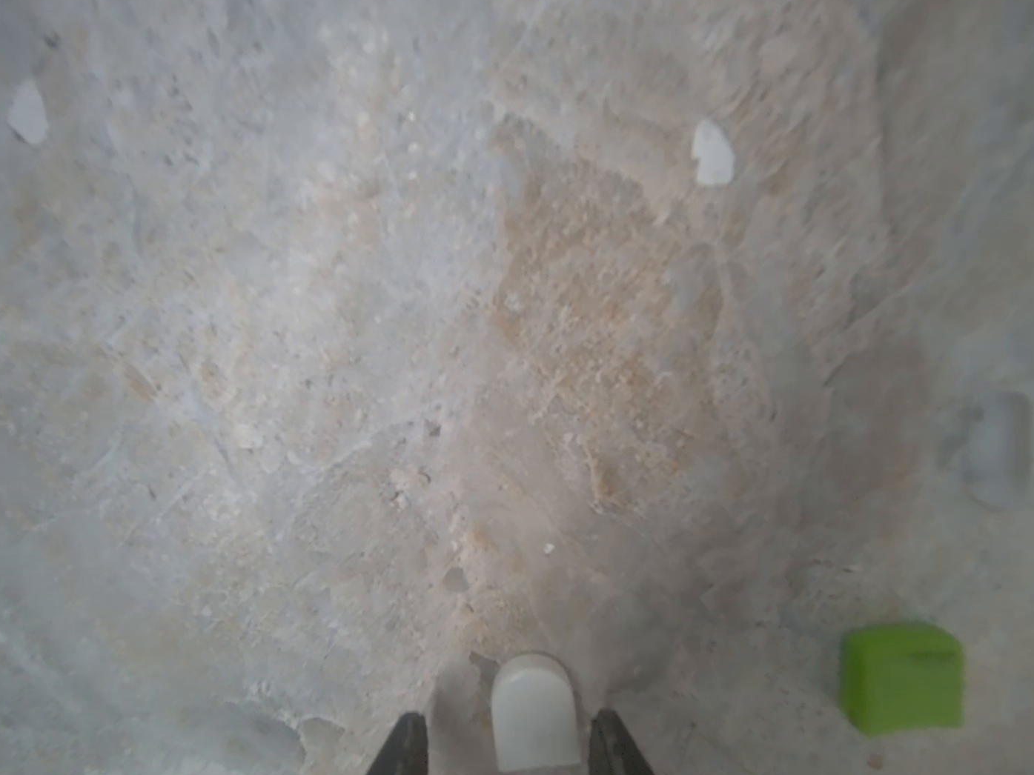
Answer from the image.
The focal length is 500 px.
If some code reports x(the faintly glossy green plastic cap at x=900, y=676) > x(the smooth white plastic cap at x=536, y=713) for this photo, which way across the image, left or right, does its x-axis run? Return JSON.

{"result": "right"}

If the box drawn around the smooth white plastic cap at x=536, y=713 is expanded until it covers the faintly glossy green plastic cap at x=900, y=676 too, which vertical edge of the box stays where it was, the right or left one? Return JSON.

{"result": "left"}

